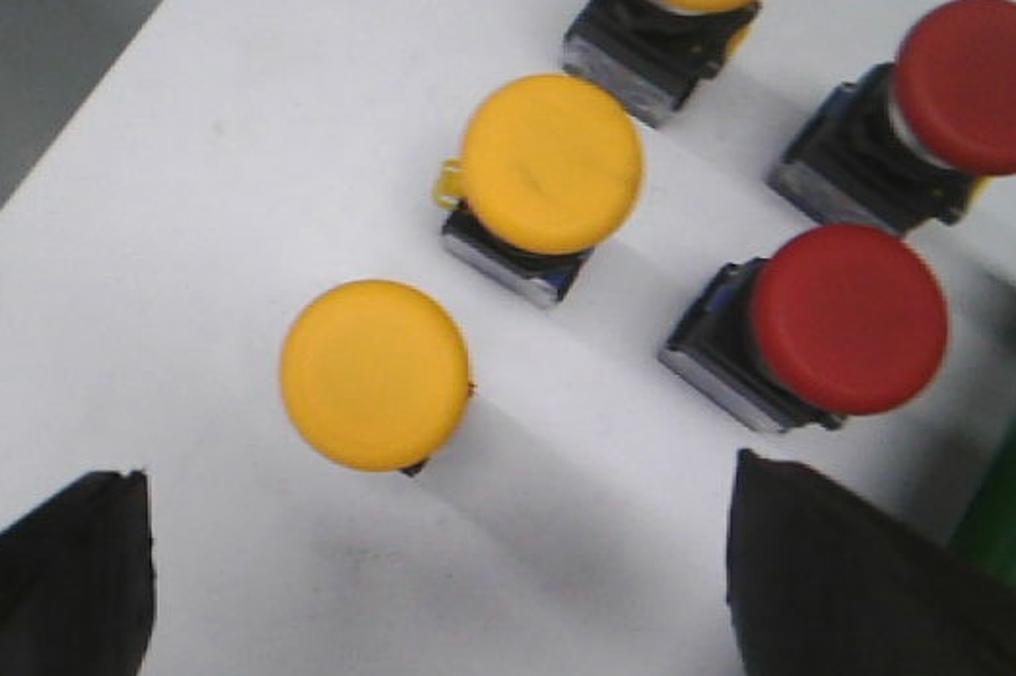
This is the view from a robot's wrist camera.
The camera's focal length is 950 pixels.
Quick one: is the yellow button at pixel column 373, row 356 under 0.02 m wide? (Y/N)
N.
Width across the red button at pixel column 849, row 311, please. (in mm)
~38 mm.
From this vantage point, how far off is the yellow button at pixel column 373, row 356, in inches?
~7.4 in.
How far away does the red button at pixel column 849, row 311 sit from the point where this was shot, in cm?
~19.0 cm.
